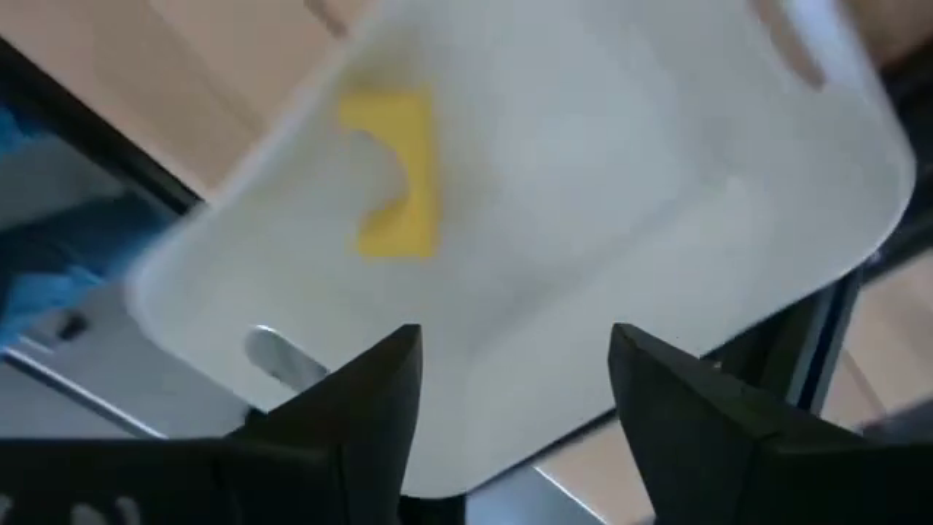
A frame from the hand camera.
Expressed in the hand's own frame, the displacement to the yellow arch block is 4.1 centimeters left, 4.7 centimeters up and 8.6 centimeters forward.
